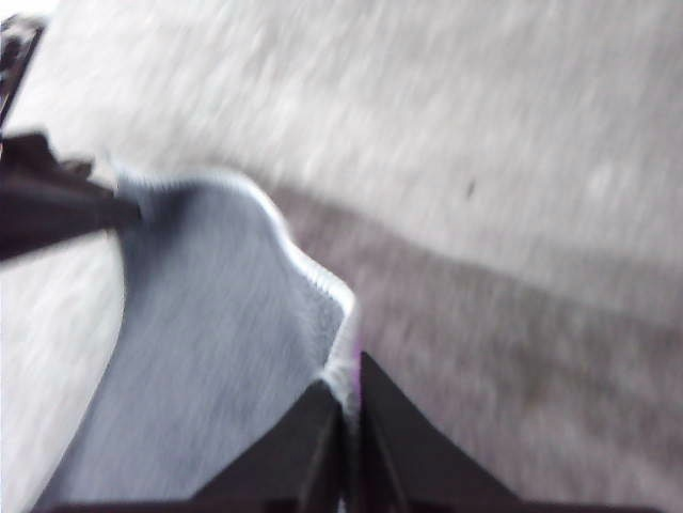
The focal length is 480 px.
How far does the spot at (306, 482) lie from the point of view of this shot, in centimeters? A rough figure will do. 7
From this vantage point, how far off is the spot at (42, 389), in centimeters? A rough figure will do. 34
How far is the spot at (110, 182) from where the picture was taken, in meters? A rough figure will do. 0.36
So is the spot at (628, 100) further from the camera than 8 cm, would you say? yes
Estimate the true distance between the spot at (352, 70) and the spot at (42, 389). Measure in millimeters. 303
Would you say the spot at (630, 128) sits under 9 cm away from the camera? no
